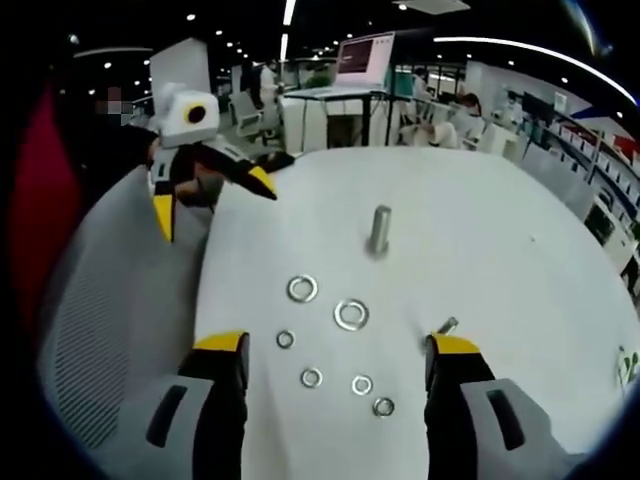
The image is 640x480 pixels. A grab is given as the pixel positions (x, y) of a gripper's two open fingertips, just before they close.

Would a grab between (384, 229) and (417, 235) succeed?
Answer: No

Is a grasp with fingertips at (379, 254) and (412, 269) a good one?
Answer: No

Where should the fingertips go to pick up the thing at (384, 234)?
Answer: [[363, 228], [396, 235]]

